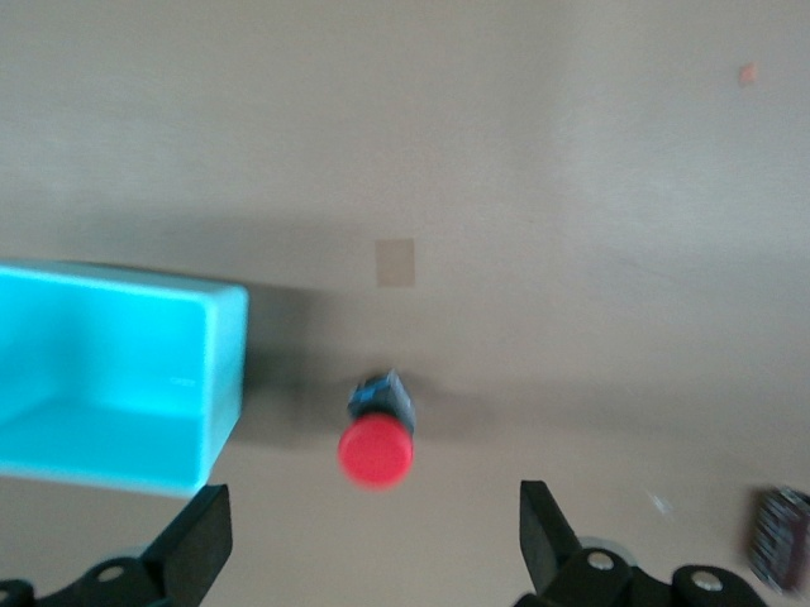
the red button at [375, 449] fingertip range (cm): 8.2
